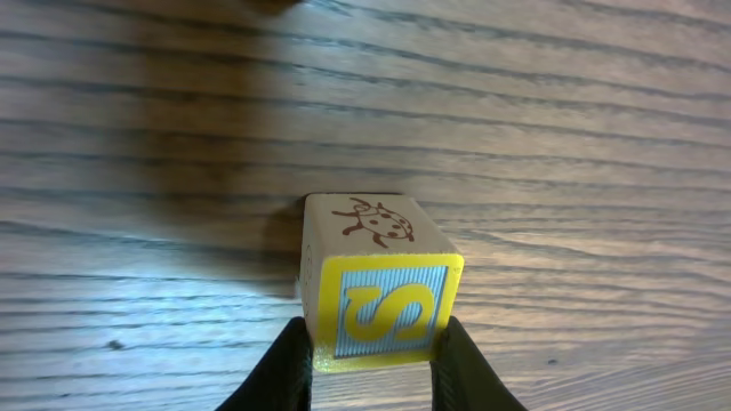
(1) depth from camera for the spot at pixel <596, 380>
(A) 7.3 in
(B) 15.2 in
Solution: A
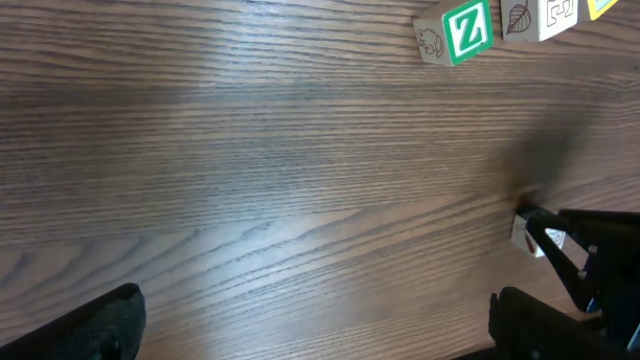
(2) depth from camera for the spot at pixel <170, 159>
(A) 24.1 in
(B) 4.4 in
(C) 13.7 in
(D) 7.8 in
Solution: D
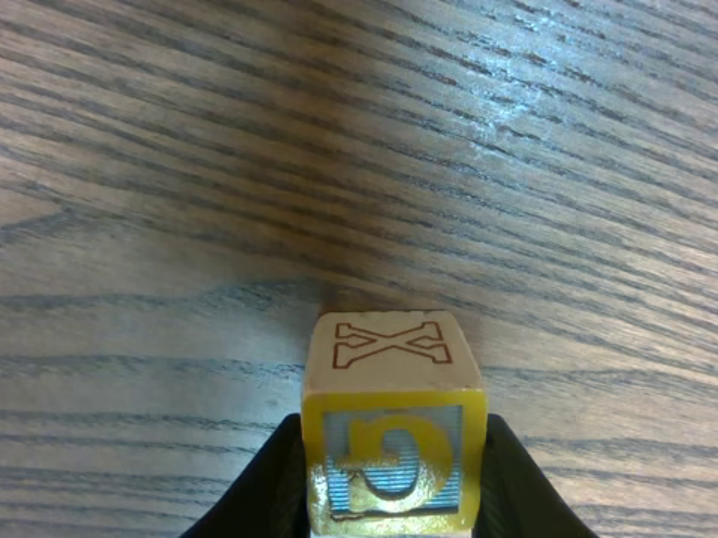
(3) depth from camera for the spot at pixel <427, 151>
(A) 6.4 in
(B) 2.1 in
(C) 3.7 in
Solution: C
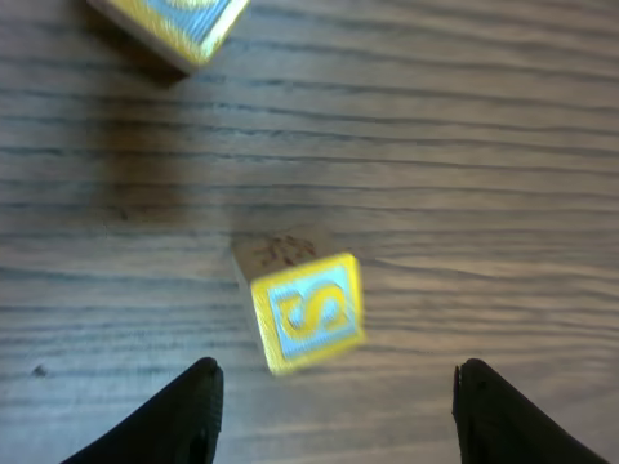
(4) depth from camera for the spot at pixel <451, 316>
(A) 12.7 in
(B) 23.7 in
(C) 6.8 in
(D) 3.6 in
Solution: C
